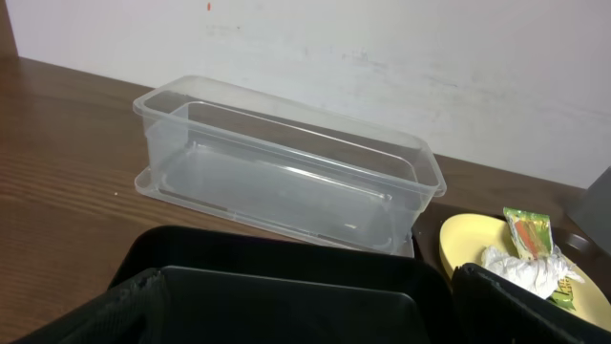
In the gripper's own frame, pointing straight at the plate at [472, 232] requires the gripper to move down.
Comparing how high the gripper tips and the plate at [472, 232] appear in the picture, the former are lower.
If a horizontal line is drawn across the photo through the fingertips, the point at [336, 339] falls below it.
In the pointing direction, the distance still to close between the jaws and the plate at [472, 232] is 26 centimetres.
